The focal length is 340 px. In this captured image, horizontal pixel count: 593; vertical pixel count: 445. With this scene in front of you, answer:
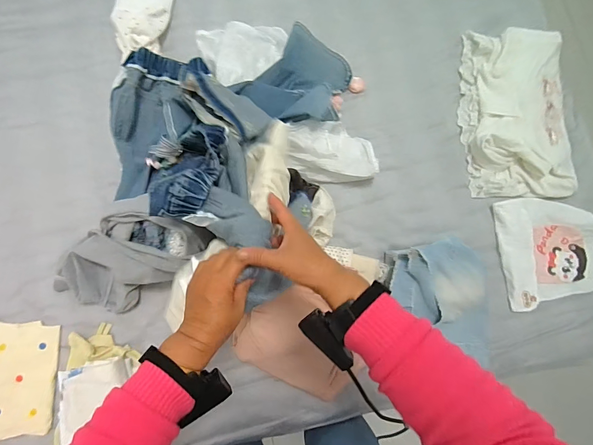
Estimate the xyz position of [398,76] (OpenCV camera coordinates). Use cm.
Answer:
(22.7, -33.3, 81.2)

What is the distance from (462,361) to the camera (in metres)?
0.327

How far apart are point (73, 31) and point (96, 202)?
40.4 centimetres

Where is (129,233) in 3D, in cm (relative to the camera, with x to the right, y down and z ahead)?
(-30.3, 1.9, 58.8)

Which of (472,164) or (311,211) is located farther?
(472,164)

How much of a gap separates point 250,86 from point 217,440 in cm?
70.1

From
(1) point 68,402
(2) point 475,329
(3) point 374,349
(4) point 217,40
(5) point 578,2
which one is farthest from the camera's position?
(5) point 578,2

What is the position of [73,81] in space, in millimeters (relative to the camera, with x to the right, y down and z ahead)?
(-500, -316, 714)

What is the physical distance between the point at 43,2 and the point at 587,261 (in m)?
1.350

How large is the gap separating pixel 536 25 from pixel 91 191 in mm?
1057

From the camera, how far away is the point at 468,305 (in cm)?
65.9

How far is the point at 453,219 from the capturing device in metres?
0.800

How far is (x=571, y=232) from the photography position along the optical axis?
81.0 cm

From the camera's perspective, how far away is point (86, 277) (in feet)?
2.029

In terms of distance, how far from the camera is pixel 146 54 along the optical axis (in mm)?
663

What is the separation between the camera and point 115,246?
589 millimetres

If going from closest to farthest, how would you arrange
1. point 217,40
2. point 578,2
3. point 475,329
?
point 475,329 → point 217,40 → point 578,2

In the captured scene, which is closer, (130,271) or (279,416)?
(130,271)

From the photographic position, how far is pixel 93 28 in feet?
2.425

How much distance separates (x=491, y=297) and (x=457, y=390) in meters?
0.572

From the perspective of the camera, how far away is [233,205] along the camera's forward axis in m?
0.472

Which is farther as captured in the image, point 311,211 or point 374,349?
point 311,211

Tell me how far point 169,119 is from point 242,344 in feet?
1.480
